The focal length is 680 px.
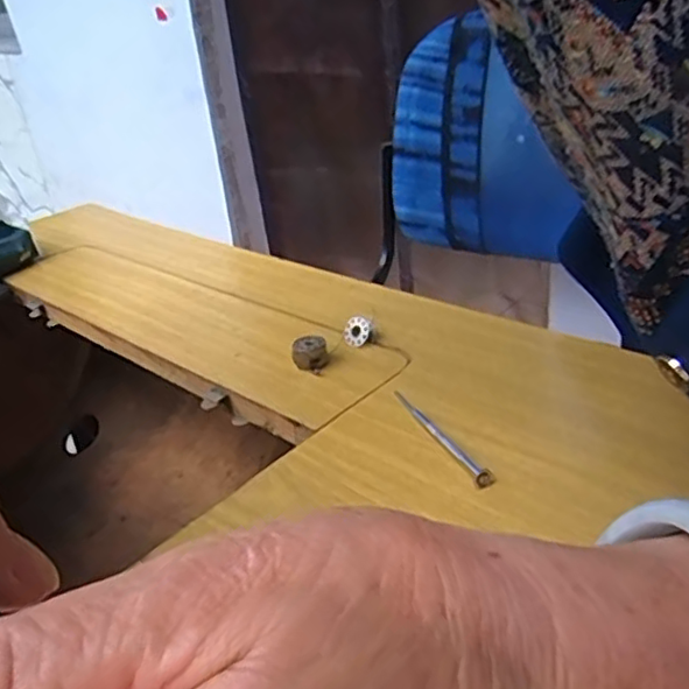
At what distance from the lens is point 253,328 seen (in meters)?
0.507

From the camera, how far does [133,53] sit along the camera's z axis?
1.588m

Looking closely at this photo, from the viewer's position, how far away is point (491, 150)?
3.311 feet

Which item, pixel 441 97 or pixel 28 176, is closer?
pixel 441 97

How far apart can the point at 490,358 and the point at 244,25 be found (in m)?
1.341

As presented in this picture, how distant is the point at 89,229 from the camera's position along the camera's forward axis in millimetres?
750

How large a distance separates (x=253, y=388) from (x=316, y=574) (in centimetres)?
31.1

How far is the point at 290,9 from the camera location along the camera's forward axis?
4.728ft

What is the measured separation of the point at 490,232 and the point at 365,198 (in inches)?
26.57

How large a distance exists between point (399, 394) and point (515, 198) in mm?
704

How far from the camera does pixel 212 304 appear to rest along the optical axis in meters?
0.548

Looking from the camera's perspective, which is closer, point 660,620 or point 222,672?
point 222,672

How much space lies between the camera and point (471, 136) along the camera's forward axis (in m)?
1.015

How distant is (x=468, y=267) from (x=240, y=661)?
1.488 m

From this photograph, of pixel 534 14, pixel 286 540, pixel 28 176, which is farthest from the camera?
pixel 28 176

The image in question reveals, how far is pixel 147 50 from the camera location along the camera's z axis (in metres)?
1.585

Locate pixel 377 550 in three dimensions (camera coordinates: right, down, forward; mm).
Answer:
(6, 40, 133)

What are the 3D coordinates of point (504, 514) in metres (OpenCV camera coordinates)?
(0.073, 0.078, 0.313)

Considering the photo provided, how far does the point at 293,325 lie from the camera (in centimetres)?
50.6

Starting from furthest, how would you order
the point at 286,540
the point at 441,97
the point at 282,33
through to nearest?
the point at 282,33 → the point at 441,97 → the point at 286,540

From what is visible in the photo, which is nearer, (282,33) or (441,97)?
(441,97)

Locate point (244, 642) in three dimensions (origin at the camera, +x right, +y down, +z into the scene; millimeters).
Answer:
(-16, 48, 112)

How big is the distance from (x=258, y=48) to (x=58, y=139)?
92.5 cm
